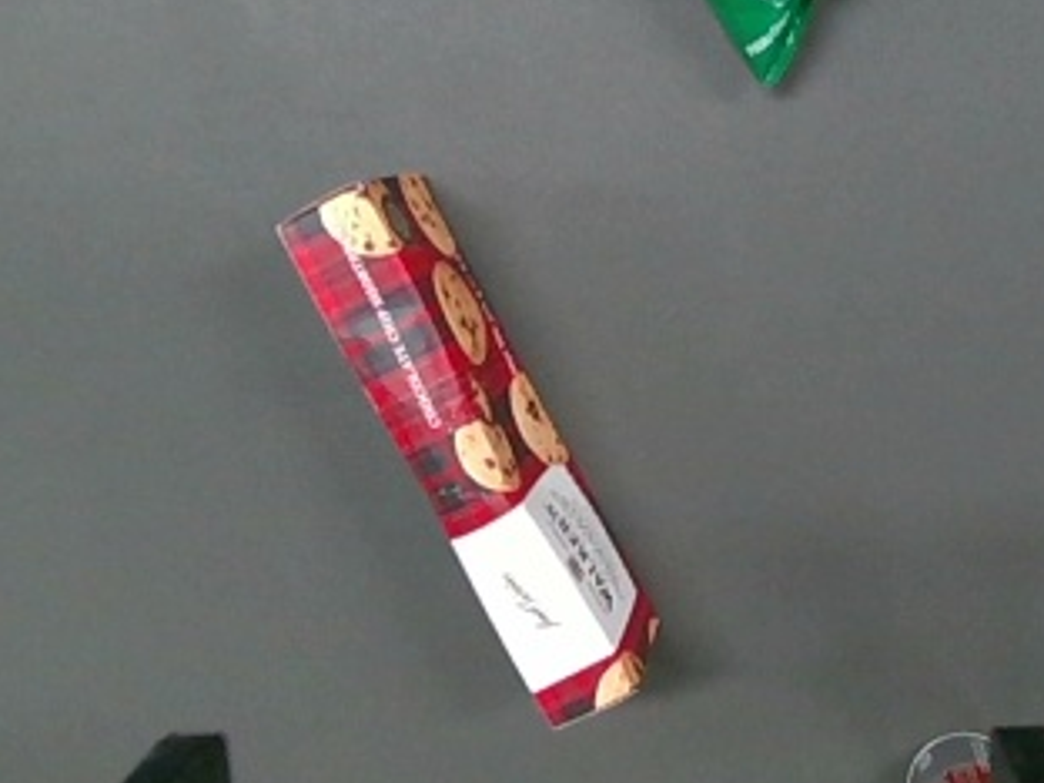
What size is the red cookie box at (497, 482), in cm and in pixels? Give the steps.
Actual span ≈ 23.5 cm
Edges: (343, 190), (614, 705)
Span in the image = √((614 - 343)² + (705 - 190)²) = 582 px
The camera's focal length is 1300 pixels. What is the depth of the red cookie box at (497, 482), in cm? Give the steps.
Depth = focal length · actual span / span in the image = 1300 · 23.5 / 582 = 52.5 cm
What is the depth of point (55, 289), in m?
0.604
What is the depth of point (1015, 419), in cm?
59.9
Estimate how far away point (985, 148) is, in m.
0.587
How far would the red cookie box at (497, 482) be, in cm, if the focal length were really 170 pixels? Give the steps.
Depth = focal length · actual span / span in the image = 170 · 23.5 / 582 = 6.9 cm
